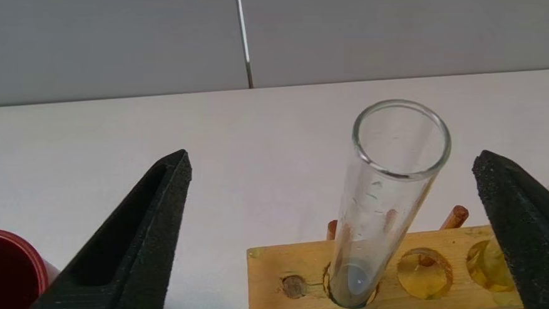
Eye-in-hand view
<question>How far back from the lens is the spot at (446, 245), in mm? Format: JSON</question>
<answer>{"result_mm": 169}</answer>
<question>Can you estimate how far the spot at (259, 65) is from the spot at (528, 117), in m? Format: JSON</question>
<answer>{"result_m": 0.228}</answer>
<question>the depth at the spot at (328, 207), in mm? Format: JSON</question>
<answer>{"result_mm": 283}</answer>
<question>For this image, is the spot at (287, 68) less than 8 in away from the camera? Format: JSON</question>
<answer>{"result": false}</answer>
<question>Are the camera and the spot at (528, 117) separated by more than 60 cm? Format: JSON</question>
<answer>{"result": false}</answer>
